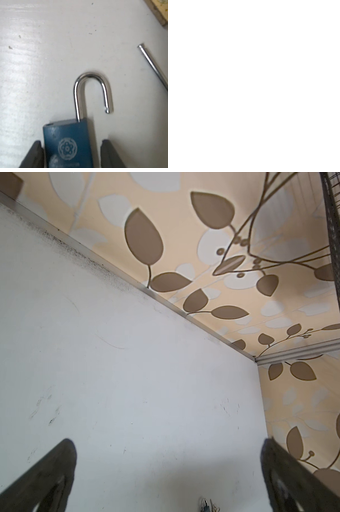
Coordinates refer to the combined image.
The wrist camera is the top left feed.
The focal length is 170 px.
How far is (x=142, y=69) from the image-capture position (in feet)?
0.346

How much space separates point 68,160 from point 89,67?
48 mm

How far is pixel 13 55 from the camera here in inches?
4.22

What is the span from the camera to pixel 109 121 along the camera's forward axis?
0.350 feet

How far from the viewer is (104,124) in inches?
4.20

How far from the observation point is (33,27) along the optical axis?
10.6 centimetres

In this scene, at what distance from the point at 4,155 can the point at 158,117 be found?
0.092 meters

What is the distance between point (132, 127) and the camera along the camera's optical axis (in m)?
0.106

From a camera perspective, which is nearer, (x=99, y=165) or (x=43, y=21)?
(x=99, y=165)

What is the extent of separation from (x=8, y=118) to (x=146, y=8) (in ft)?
0.346

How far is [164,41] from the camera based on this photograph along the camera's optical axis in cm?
10.4

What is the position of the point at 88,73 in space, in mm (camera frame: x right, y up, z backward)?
(2, 7, -105)

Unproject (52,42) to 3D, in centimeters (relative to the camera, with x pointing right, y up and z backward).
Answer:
(-2.0, 2.5, -10.6)

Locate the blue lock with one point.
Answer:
(69, 150)

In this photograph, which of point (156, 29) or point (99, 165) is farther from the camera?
point (156, 29)

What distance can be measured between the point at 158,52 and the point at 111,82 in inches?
1.27

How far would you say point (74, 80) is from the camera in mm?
106
